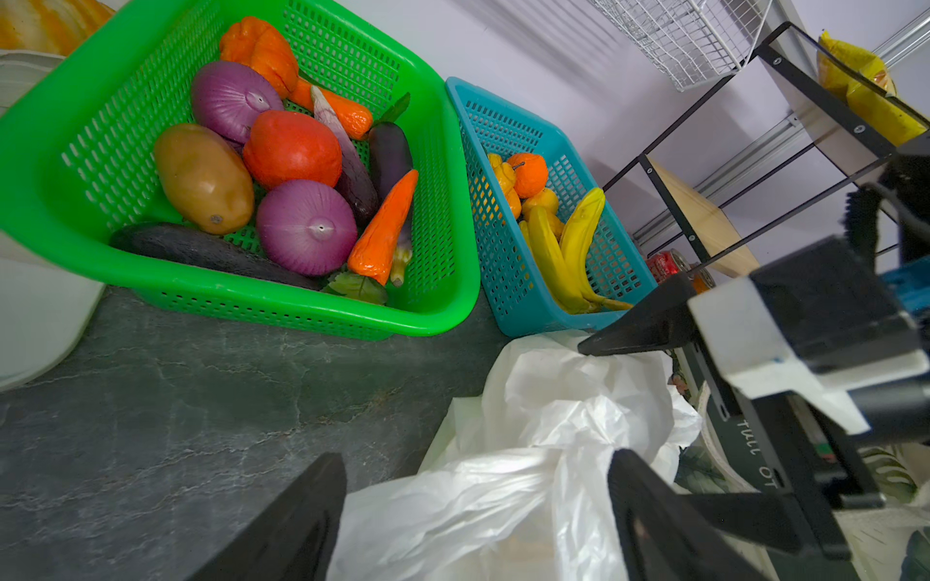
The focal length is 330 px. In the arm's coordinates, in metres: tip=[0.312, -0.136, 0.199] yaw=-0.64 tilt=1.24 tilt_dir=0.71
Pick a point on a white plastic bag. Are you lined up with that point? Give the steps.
White plastic bag: pixel (502, 511)
Where the gripper would land if it went straight down: (314, 538)
Gap right in the image ≈ 0.055 m
Gap up in the image ≈ 0.003 m
Image right, in the arm's axes = (cos(yaw), sin(yaw)) = (cos(-0.64), sin(-0.64)) = (0.802, -0.597)
Image up, in the arm's axes = (-sin(yaw), cos(yaw)) = (0.597, 0.802)
Move = gap right × image right + gap up × image up = 0.055 × (0.802, -0.597) + 0.003 × (0.597, 0.802) = (0.046, -0.030) m
Target = tip + move = (0.312, -0.136) + (0.046, -0.030) = (0.358, -0.166) m
Distance to move = √(0.046² + (-0.030)²) = 0.055 m
Lined up (within 0.02 m)? 0.055 ≥ 0.02, so no
